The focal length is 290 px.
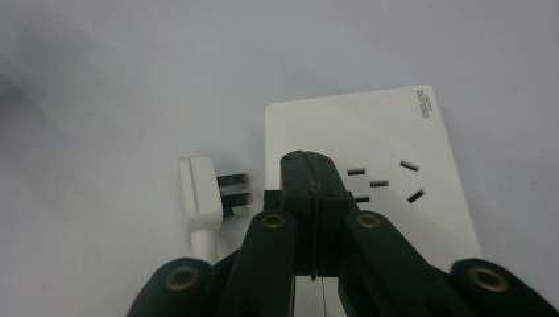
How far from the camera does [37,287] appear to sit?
0.163 meters

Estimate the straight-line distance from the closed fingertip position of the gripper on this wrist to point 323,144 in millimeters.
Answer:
30

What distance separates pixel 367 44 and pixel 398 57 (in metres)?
0.022

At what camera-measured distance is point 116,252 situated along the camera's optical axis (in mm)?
161

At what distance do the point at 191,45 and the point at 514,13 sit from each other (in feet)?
0.686

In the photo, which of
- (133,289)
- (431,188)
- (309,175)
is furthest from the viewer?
(133,289)

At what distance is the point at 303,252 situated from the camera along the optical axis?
0.256 feet

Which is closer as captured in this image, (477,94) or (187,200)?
(187,200)

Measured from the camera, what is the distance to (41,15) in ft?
0.840

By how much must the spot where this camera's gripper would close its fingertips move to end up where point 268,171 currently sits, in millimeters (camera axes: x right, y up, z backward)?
(-14, 0, -25)

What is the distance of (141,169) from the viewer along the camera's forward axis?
179 mm

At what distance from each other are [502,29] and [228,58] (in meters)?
0.171

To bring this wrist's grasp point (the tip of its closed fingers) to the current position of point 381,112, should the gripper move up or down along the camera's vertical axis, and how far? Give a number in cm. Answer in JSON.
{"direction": "up", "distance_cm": 2.8}

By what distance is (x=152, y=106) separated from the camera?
7.69 inches

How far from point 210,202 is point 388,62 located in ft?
0.439

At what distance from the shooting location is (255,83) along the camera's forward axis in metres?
0.187

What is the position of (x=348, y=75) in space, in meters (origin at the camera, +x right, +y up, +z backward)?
(0.043, 0.051, -0.176)

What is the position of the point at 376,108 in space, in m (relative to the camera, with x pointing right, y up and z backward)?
(0.047, 0.024, -0.138)

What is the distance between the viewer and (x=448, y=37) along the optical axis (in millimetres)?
174

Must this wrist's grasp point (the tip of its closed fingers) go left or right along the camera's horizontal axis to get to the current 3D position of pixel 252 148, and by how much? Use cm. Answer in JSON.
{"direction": "left", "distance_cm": 2.5}

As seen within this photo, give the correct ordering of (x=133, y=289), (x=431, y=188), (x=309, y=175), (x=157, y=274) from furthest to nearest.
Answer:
(x=133, y=289), (x=431, y=188), (x=309, y=175), (x=157, y=274)

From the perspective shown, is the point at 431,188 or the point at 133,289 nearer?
the point at 431,188

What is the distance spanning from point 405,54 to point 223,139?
0.403 ft

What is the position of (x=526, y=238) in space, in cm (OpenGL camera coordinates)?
(11.3, -3.6, -12.9)

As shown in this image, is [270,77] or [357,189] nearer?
[357,189]

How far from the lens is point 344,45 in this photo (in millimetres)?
185

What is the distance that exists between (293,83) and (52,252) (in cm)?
17.7
